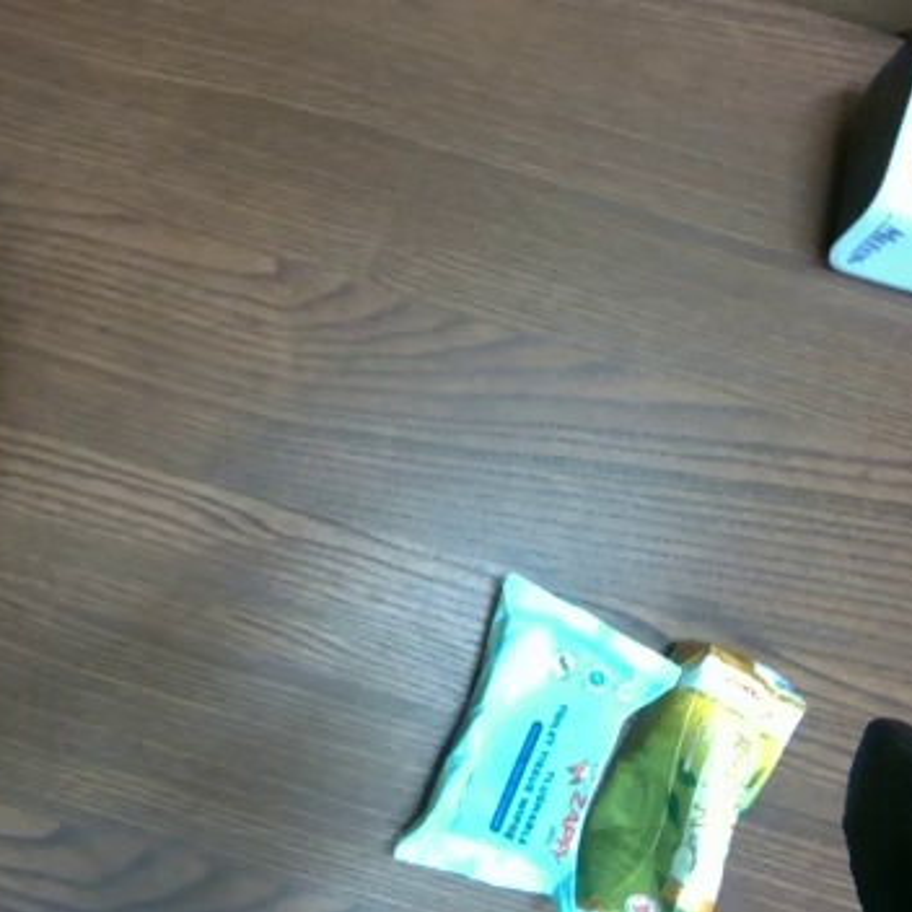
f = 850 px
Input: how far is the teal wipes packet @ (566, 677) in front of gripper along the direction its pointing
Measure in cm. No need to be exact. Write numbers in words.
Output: twenty-two centimetres
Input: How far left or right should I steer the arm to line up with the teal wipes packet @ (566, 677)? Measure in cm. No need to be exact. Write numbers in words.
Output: right by eight centimetres
